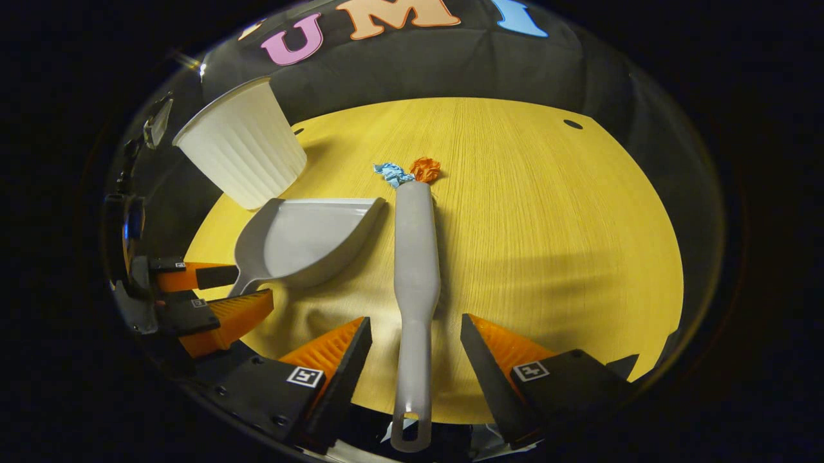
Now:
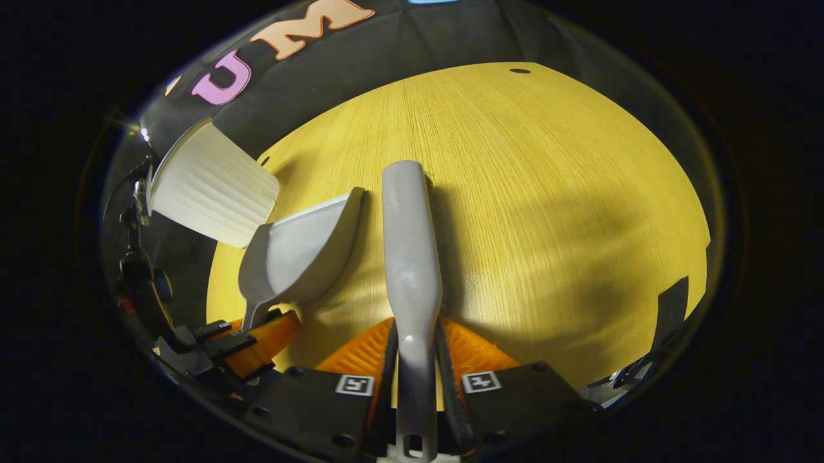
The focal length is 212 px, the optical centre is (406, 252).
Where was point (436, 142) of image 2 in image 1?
[467, 182]
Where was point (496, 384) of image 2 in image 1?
on the gripper
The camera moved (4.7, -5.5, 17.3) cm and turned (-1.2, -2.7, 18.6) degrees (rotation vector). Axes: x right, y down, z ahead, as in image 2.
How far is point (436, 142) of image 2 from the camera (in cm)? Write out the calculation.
In image 1: (467, 182)
Lens distortion: too large to triangulate
Depth: about 22.3 cm
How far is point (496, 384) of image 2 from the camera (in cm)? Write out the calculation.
In image 1: it moves with the camera, so can't triangulate
Depth: about 6.0 cm
